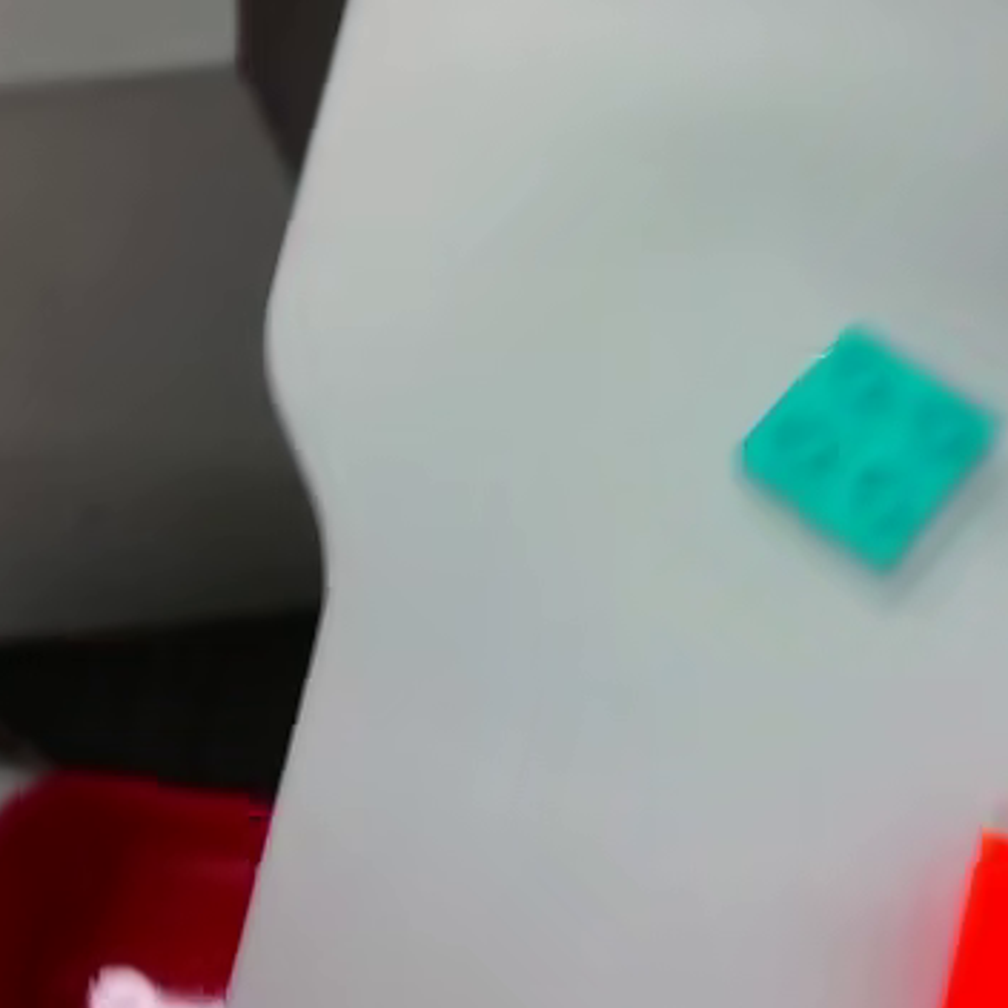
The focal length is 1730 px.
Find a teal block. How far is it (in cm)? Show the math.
Pixel: (866, 448)
Edge pixels: (794, 384), (943, 503)
Size in pixels = √((943 − 794)² + (503 − 384)²) = 191 px
Real size ≈ 3.2 cm
Distance = focal length × real size ÷ size in pixels = 1730 × 3.2 ÷ 191 = 29.0 cm
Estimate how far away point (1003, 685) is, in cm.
27.4
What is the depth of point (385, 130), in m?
0.332
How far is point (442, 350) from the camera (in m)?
0.310
